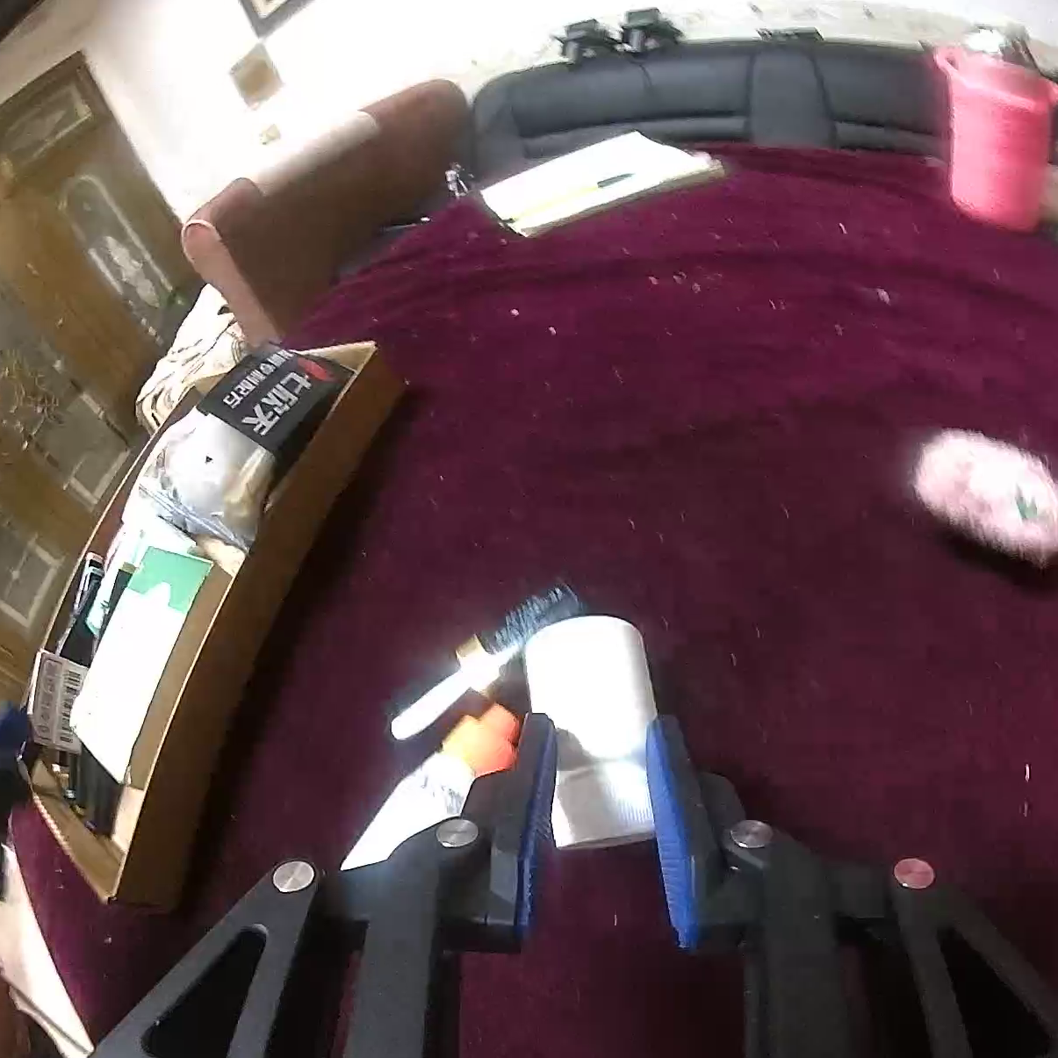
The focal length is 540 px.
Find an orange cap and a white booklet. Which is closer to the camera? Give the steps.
Orange cap: at (483, 743), depth: about 14.6 cm
White booklet: at (576, 183), depth: about 39.1 cm
Comparison: 14.6 < 39.1
Closer: orange cap
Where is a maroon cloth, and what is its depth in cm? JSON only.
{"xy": [679, 402], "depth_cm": 22.0}
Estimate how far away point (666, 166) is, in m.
0.375
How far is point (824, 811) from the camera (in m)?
0.129
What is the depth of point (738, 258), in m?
0.274
